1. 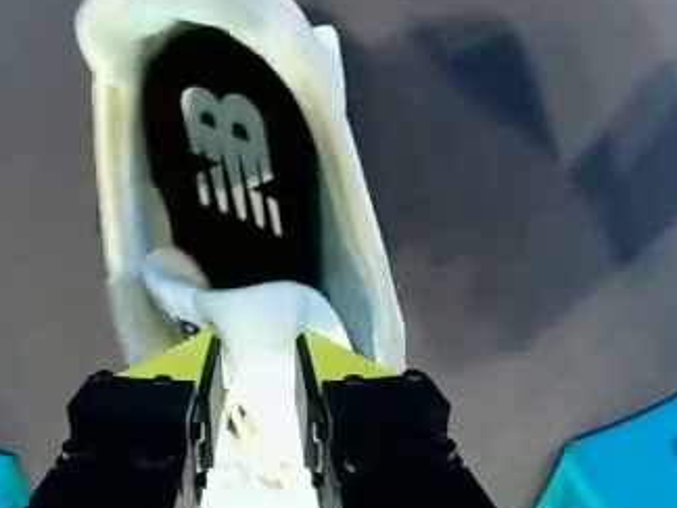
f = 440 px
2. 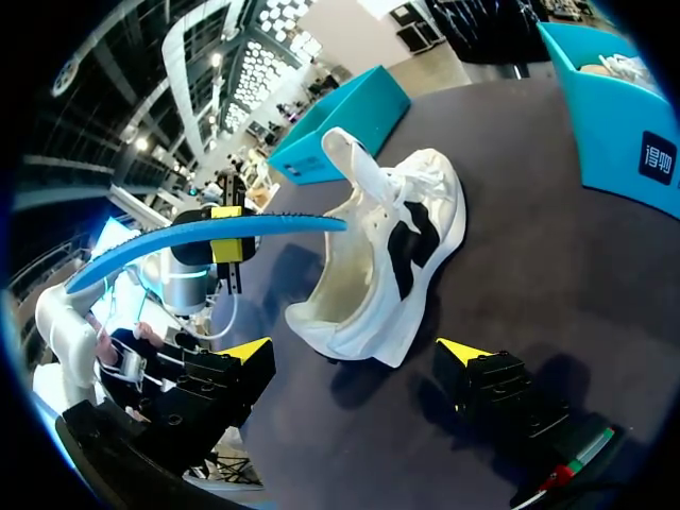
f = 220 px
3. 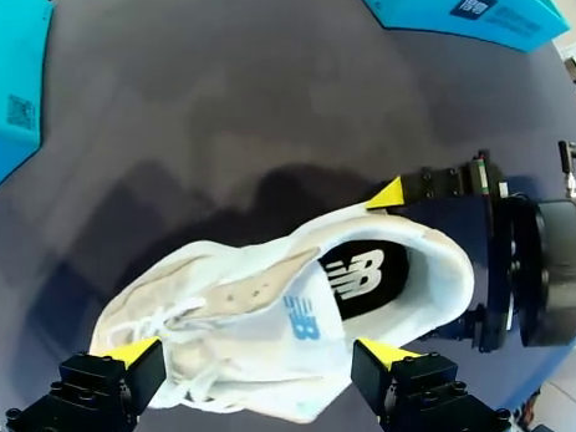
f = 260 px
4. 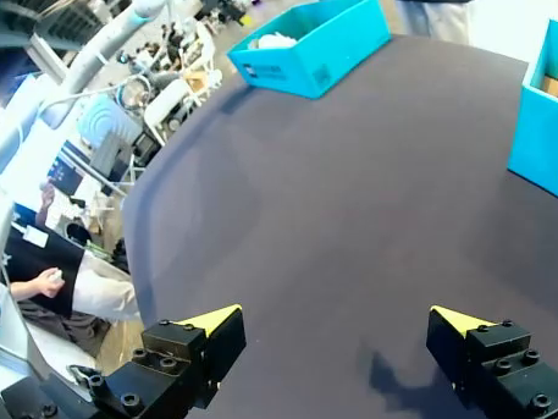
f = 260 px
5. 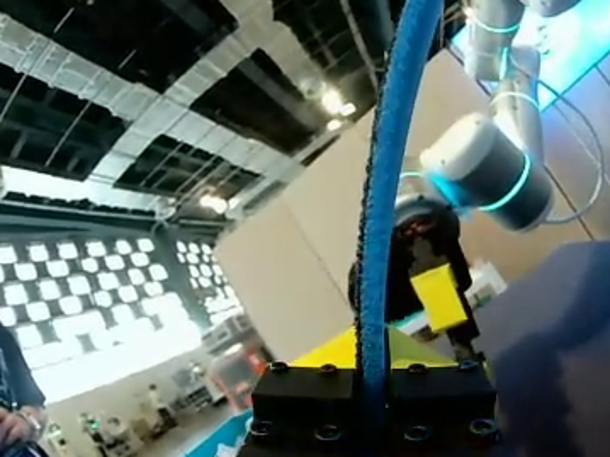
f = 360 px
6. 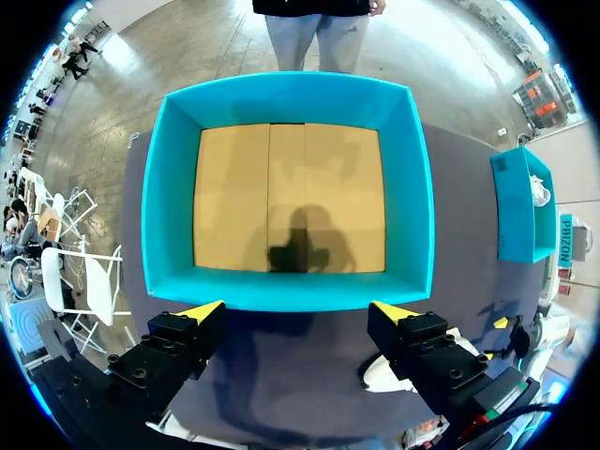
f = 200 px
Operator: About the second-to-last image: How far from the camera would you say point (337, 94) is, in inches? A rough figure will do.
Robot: That's 275 inches.
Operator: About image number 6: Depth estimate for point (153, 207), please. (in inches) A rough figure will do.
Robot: 9 inches.
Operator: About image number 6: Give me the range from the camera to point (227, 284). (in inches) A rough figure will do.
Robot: Close to 10 inches.
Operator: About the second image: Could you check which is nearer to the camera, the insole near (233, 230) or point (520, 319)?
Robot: The insole near (233, 230), by the look of it.
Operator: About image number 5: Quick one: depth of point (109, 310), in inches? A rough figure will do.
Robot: It's roughly 248 inches from the lens.
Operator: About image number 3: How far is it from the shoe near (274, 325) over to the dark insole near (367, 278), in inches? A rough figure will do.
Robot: Roughly 3 inches in a straight line.
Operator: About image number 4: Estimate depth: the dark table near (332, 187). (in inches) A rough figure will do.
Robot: Somewhere near 15 inches.
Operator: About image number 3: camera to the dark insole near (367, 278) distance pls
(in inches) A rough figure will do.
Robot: That's 7 inches.
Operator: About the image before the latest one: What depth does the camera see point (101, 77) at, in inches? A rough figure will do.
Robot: Point (101, 77) sits about 176 inches away.
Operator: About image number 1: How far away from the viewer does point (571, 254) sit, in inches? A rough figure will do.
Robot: Roughly 9 inches from the viewpoint.
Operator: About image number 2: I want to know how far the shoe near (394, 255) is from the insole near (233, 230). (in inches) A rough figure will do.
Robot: Best guess: 5 inches.
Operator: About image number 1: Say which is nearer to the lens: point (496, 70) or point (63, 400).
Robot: Looks like point (496, 70).
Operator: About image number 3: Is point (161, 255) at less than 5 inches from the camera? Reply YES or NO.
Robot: NO.
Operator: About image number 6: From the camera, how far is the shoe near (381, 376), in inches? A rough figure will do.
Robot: 12 inches.
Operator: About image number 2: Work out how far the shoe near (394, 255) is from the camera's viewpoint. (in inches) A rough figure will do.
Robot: It's roughly 8 inches from the lens.
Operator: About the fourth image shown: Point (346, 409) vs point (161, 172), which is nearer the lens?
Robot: Point (346, 409) is closest.
